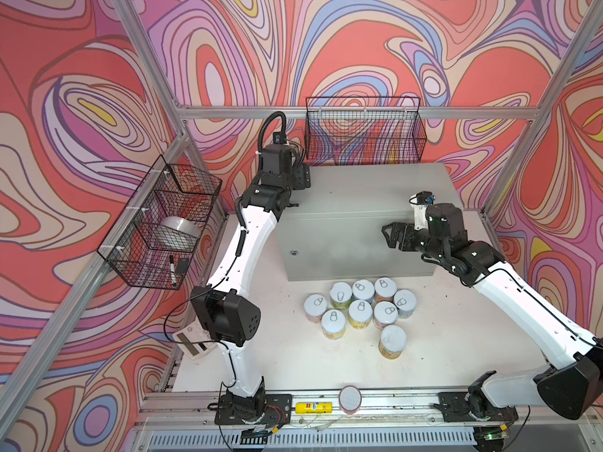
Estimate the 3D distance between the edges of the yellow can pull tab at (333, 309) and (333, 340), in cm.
9.5
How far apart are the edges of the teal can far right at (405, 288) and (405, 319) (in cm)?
10.2
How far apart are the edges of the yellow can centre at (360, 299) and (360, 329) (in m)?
0.09
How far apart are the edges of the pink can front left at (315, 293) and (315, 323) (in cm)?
9.3
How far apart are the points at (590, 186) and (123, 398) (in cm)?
133.8
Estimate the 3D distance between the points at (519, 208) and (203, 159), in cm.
122.1
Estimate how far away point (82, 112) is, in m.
0.59
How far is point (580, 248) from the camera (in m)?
0.78
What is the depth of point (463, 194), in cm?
122.1
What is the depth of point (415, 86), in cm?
89.4
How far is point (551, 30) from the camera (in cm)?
77.5
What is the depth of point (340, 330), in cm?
84.3
